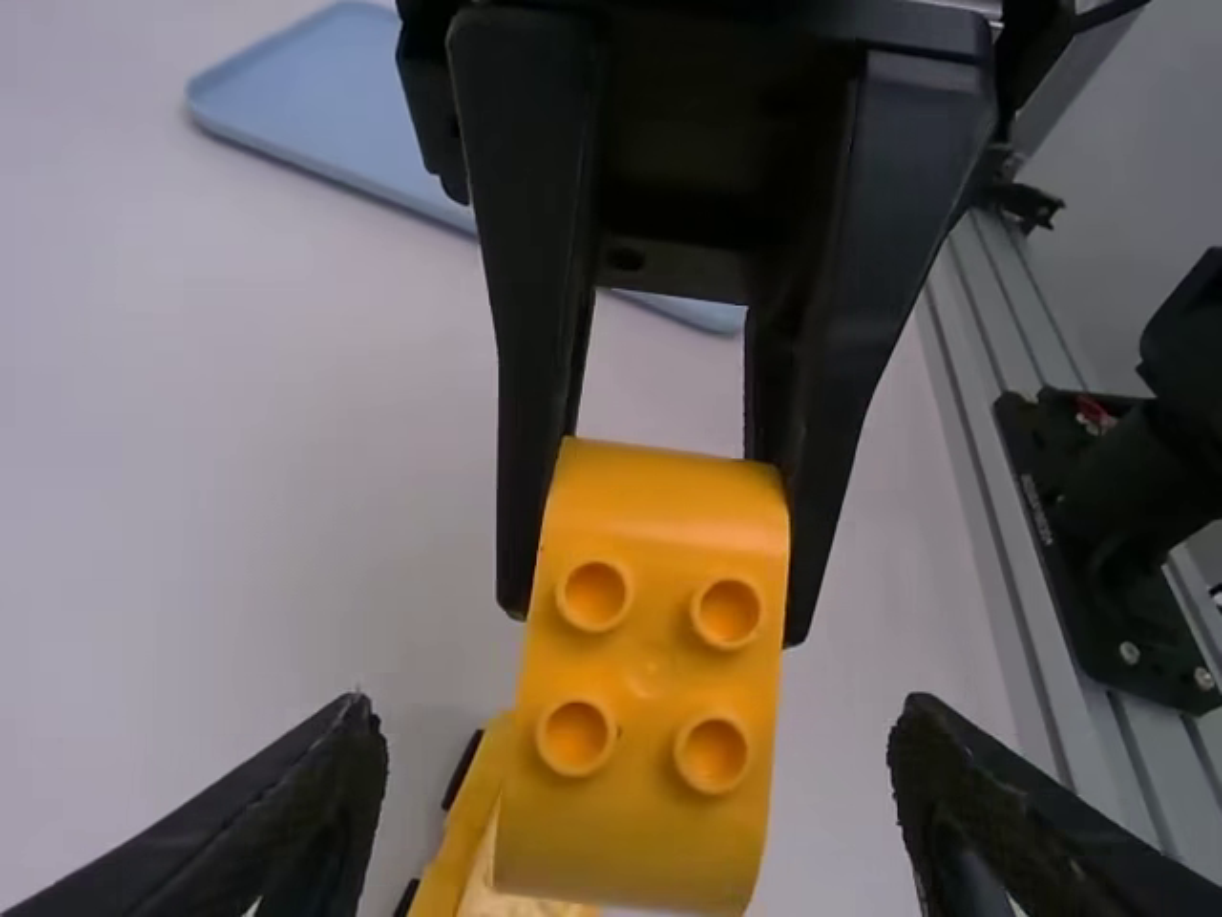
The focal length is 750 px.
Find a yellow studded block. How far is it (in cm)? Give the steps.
Position in the image: (634, 793)
Edges: (524, 663), (776, 695)
Span in pixels = sqrt((776 - 524)**2 + (695 - 663)**2) = 254 px
Physical span ~ 3.0 cm
Distance = focal length * physical span / span in pixels = 750 * 3.0 / 254 = 8.9 cm
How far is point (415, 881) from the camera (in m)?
0.221
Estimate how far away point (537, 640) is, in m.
0.088
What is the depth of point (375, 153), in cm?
48.0
